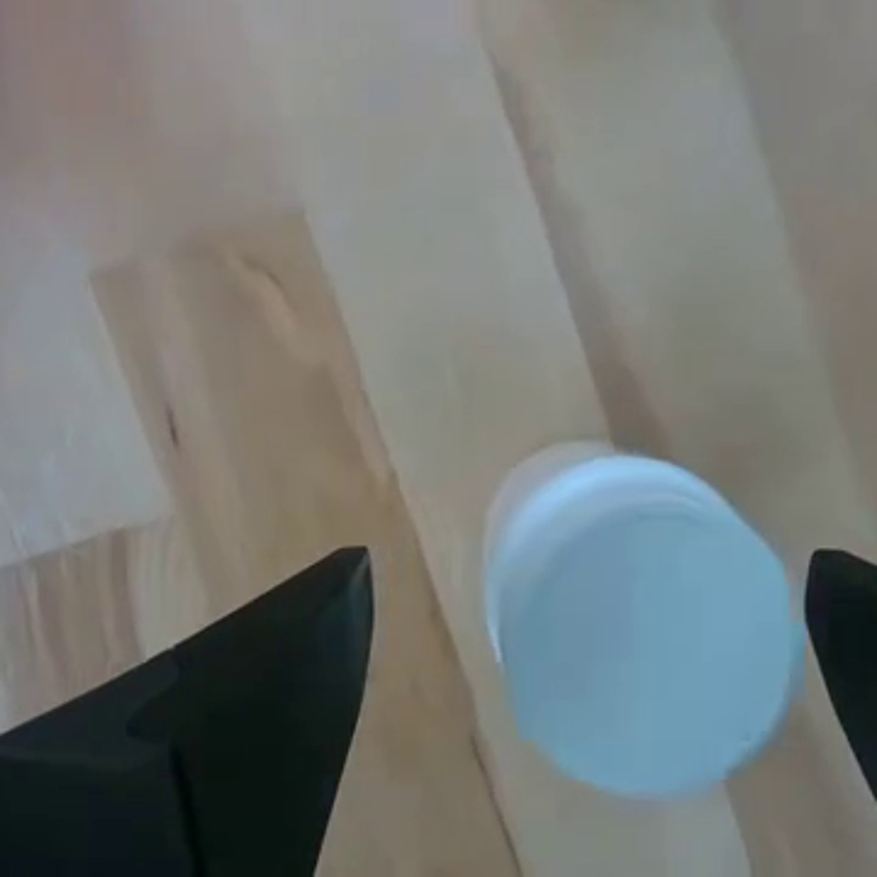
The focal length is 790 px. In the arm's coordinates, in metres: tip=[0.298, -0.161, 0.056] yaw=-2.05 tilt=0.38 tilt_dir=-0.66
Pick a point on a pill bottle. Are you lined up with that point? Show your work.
Pill bottle: at (644, 619)
Spot straight below the gripper: (596, 583)
Gap right in the image ≈ 0.005 m
Gap up in the image ≈ -0.003 m
Image right, in the arm's axes = (cos(yaw), sin(yaw)) = (cos(-2.05), sin(-2.05)) = (-0.461, -0.887)
Image up, in the arm's axes = (-sin(yaw), cos(yaw)) = (0.887, -0.461)
Move = gap right × image right + gap up × image up = 0.005 × (-0.461, -0.887) + (-0.003) × (0.887, -0.461) = (-0.005, -0.003) m
New position = tip + move = (0.298, -0.161) + (-0.005, -0.003) = (0.293, -0.164) m
Length of the move = √((-0.005)² + (-0.003)²) = 0.006 m
Lined up (within 0.02 m)? 0.006 < 0.02, so yes
